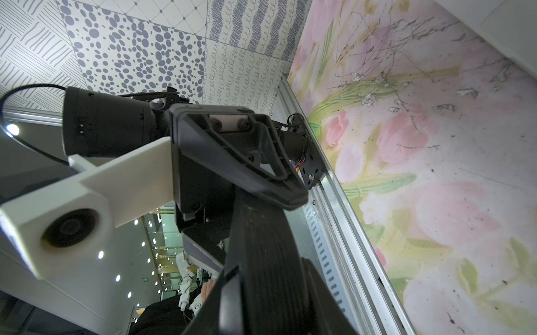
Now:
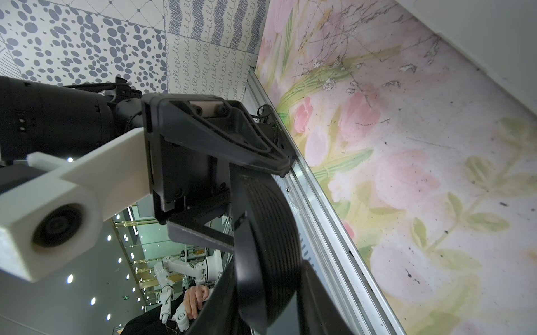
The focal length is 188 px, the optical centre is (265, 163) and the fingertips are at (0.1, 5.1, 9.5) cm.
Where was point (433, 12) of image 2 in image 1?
[506, 34]
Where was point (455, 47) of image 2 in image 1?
[532, 74]
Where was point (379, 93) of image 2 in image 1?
[428, 116]
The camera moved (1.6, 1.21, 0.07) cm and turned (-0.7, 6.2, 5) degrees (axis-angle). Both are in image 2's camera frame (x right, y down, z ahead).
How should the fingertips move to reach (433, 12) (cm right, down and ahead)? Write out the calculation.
In image 1: (506, 34)
Lens distortion: small
Corrected for the turn = (506, 34) rotated by (0.7, -6.2, -5) degrees = (450, 28)
Disparity in x = 450 - 433 = 17 px
Pixels from centre = 450 - 265 = 185 px
Depth = (focal length * move right - pixels from centre * move ahead) / disparity = (188 * 1.6 - 185 * 0.07) / 17 = (300.8 - 12.95) / 17 = 287.85 / 17 = 16.9 cm
Right of the camera: about 15.2 cm
Down from the camera: about -12.8 cm
From the fingertips = (right, down, depth) - fingertips = (15.2, -12.8, 16.9) - (0.1, 5.1, 9.5) = (15.1, -17.9, 7.4) cm
Would closing now pinch that exact spot? no
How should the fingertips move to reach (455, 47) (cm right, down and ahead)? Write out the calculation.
In image 1: (532, 74)
Lens distortion: small
Corrected for the turn = (532, 74) rotated by (0.7, -6.2, -5) degrees = (473, 63)
Disparity in x = 473 - 455 = 18 px
Pixels from centre = 473 - 265 = 208 px
Depth = (focal length * move right - pixels from centre * move ahead) / disparity = (188 * 1.6 - 208 * 0.07) / 18 = (300.8 - 14.56) / 18 = 286.24 / 18 = 15.9 cm
Right of the camera: about 16.1 cm
Down from the camera: about -9.2 cm
From the fingertips = (right, down, depth) - fingertips = (16.1, -9.2, 15.9) - (0.1, 5.1, 9.5) = (16.0, -14.3, 6.4) cm
Would closing now pinch that exact spot? no
